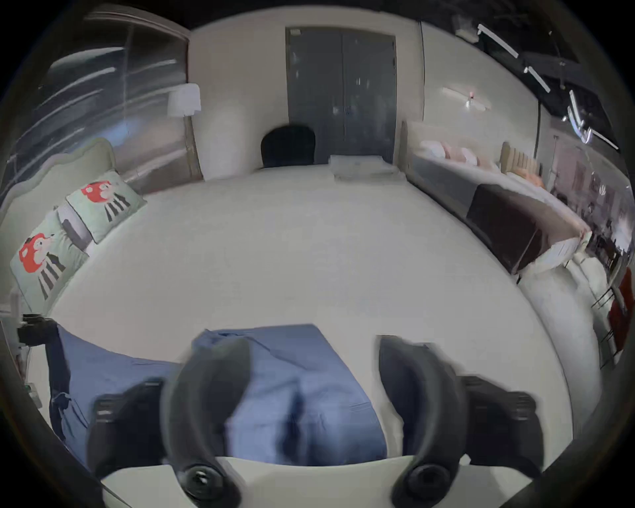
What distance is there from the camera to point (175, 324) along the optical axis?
0.225 m

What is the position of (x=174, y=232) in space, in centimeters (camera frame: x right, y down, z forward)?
(-43.1, -6.9, 46.0)

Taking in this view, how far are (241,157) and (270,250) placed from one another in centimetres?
237.9

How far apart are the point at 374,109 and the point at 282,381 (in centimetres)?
281.0

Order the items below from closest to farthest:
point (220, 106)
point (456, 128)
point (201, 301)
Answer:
point (201, 301), point (220, 106), point (456, 128)

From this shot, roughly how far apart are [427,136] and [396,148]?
504mm

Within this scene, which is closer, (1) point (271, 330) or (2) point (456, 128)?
(1) point (271, 330)

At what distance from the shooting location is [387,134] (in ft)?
7.035

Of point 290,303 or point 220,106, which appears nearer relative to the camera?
point 290,303

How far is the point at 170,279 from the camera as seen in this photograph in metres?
0.303

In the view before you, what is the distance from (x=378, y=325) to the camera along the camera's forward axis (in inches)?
9.06

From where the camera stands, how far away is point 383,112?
1944 millimetres

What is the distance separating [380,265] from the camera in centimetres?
32.4

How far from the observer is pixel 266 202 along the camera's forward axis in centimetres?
57.5

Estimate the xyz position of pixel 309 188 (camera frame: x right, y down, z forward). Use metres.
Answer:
(-0.029, -0.244, 0.661)

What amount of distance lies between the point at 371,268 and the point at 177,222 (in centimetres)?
61.0

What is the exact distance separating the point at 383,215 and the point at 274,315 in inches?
14.96

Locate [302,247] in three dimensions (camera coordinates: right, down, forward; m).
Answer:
(-0.029, -0.014, 0.370)

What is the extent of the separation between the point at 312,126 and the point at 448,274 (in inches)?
96.60

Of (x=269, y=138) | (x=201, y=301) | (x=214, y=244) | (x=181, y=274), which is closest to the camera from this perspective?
(x=201, y=301)

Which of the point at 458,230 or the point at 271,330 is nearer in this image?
the point at 271,330

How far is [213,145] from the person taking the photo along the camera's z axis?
1977 millimetres

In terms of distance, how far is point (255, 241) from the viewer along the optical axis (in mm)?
395
